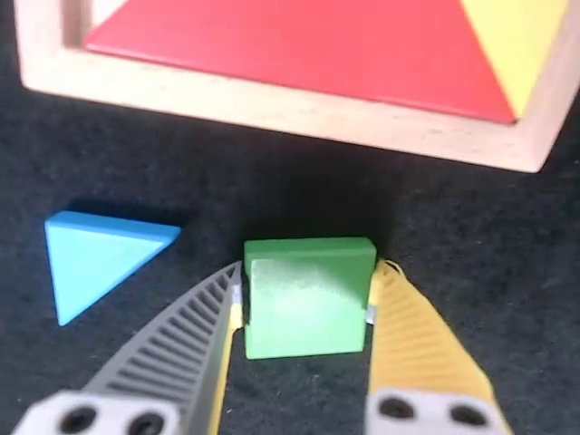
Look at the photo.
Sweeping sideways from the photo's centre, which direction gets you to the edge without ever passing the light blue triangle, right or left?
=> right
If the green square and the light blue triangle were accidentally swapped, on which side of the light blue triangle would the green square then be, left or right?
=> left
